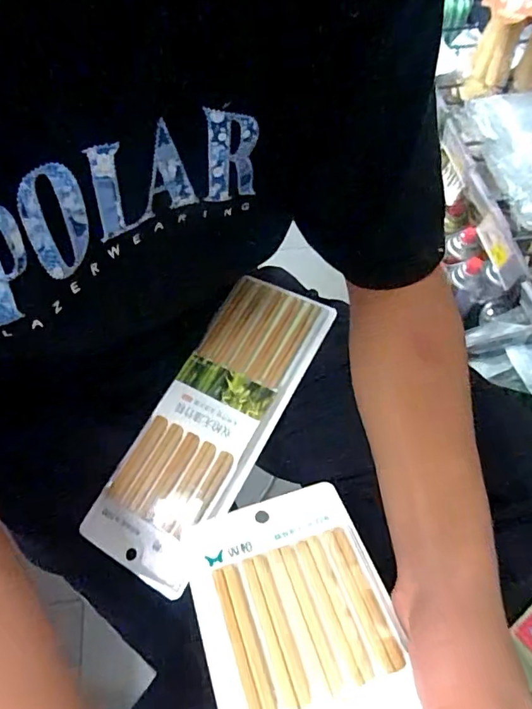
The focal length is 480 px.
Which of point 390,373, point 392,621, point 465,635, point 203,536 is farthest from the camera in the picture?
point 203,536

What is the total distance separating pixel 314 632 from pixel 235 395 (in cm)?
20.7

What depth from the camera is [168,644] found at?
0.39 m

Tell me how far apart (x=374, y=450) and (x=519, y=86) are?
0.66 metres

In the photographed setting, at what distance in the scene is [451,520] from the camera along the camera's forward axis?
11.00 inches

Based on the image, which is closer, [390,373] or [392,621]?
[392,621]

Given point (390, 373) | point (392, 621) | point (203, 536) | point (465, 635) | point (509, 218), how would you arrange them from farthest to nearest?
point (509, 218) → point (203, 536) → point (390, 373) → point (392, 621) → point (465, 635)

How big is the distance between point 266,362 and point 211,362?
2.00 inches

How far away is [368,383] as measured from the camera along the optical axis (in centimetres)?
36.5

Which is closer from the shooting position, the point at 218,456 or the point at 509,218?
the point at 218,456

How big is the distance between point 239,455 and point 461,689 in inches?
8.87

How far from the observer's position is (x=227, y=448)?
1.344 feet

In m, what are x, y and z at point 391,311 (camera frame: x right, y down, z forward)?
(0.095, -0.033, 0.367)

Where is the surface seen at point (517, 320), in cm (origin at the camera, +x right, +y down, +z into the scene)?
(42.3, -5.8, 81.3)

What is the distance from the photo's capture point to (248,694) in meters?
0.24

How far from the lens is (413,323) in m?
0.35

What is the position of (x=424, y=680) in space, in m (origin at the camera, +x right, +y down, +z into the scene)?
(0.077, 0.158, 0.235)

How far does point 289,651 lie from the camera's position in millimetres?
258

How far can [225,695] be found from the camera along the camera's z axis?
251mm

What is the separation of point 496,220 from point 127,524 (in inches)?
21.89

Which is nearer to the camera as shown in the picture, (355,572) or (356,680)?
(356,680)

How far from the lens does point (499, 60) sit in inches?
27.14

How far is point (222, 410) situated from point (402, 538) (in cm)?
18.8
